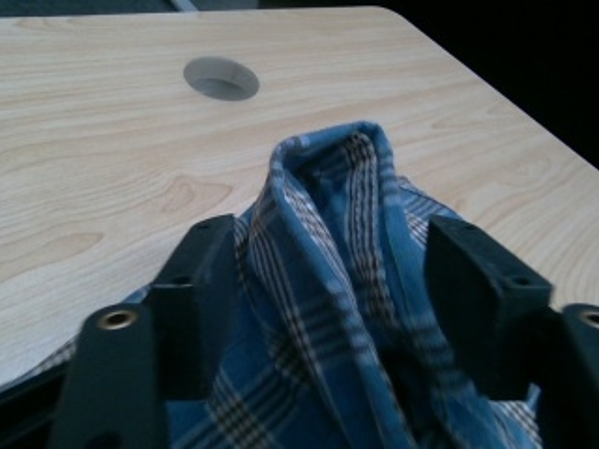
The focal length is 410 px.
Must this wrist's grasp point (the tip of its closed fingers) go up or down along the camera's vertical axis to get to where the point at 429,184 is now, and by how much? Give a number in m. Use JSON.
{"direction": "up", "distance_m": 0.033}

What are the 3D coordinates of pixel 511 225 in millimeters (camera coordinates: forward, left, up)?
(257, -133, -1)

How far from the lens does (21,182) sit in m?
0.177

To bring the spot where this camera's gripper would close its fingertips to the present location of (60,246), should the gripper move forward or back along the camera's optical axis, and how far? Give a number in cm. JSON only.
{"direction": "forward", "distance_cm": 5.1}

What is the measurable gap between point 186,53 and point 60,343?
0.681ft

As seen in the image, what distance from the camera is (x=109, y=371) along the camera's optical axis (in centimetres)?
5.5

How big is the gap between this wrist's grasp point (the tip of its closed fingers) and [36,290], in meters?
0.114

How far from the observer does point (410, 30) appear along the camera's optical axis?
1.340 ft

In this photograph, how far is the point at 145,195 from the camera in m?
0.192

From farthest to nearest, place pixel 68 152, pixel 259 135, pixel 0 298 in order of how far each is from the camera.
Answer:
pixel 259 135
pixel 68 152
pixel 0 298

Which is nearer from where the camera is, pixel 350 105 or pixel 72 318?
pixel 72 318

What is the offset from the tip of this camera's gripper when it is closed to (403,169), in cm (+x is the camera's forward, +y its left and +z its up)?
(14.8, -5.9, 4.3)

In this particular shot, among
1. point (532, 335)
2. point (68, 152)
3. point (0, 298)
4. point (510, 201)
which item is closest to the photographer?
point (532, 335)

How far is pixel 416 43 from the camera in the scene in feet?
1.282

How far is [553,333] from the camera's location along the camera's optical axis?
67 mm

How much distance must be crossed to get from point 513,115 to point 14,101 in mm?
367

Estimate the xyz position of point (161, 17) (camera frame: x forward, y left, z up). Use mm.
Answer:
(294, 101, 152)

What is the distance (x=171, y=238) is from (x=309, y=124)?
12.6 cm

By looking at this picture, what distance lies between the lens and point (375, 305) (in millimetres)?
105

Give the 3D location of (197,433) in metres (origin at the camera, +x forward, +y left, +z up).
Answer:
(0.107, 0.027, -0.055)

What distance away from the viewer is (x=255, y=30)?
32.1 centimetres

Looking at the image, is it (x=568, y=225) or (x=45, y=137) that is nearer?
(x=45, y=137)

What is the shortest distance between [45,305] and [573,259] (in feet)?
0.934

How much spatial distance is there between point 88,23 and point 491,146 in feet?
0.979

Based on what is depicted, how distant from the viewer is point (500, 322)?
71 mm

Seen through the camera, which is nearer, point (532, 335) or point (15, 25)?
point (532, 335)

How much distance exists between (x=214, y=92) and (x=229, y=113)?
21mm
